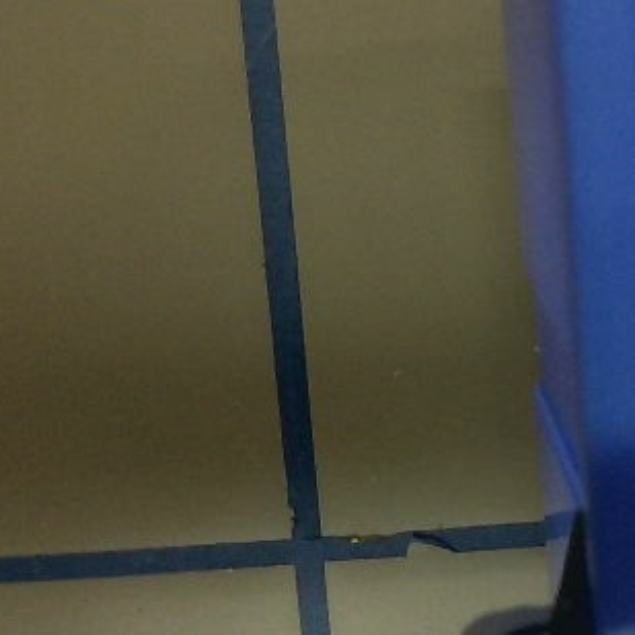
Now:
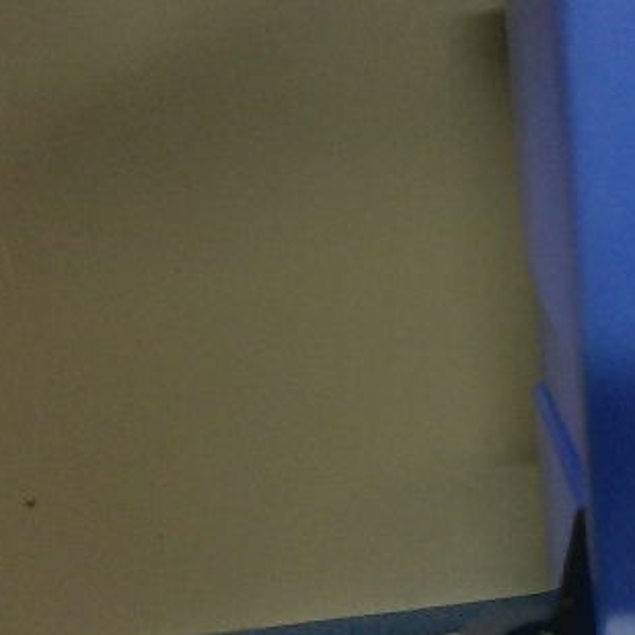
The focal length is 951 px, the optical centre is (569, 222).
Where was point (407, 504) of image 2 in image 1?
out of view
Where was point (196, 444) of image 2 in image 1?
out of view
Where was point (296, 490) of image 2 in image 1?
out of view
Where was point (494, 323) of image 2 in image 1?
out of view
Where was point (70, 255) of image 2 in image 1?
out of view
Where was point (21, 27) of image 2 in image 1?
out of view
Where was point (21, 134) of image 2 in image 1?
out of view
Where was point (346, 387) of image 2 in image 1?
out of view
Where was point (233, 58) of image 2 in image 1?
out of view
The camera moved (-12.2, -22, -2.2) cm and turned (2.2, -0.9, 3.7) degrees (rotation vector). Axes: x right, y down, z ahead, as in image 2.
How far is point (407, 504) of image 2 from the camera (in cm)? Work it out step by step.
Match in image 1: out of view, so can't triangulate
Depth by eye ≈ 29.1 cm
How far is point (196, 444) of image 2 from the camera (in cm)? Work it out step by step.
Match in image 1: out of view, so can't triangulate
Depth by eye ≈ 28.0 cm
